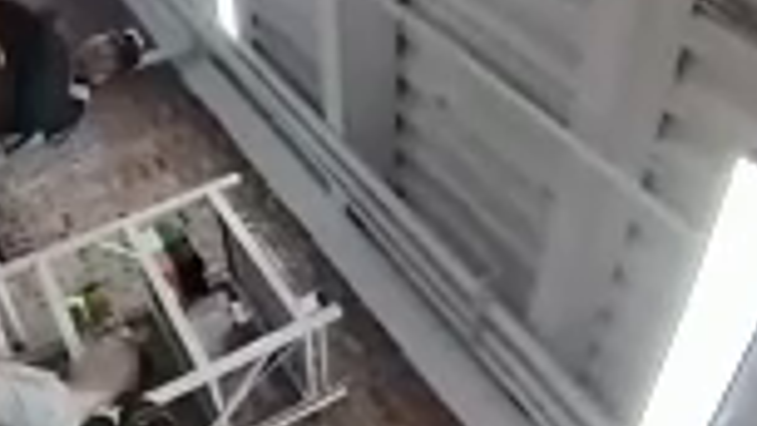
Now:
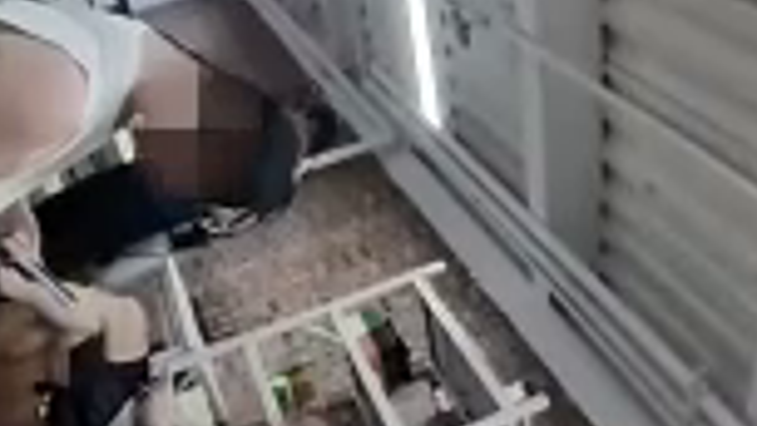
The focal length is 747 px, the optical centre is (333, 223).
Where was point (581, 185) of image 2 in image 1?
[376, 99]
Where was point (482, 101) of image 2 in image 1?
[280, 11]
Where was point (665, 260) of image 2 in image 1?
[454, 173]
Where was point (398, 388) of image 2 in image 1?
[195, 302]
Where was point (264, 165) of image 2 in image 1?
[29, 100]
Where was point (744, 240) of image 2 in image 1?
[528, 155]
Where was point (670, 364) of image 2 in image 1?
[459, 273]
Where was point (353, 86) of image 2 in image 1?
out of view
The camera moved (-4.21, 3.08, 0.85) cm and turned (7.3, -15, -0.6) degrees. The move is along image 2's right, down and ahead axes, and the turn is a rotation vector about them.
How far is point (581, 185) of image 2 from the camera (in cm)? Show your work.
Same point in image 1: (376, 99)
Lens distortion: small
Without the rotation = (376, 99) rotated by (-7.3, 15, 0.6) degrees = (579, 194)
Parallax in y = 194 - 185 = 9 px, too small to triangulate
Estimated depth ≈ 346.1 cm
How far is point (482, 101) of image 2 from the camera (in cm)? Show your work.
Same point in image 1: (280, 11)
Lens distortion: small
Without the rotation = (280, 11) rotated by (-7.3, 15, 0.6) degrees = (478, 109)
Parallax in y = 109 - 101 = 8 px, too small to triangulate
Estimated depth ≈ 405.0 cm
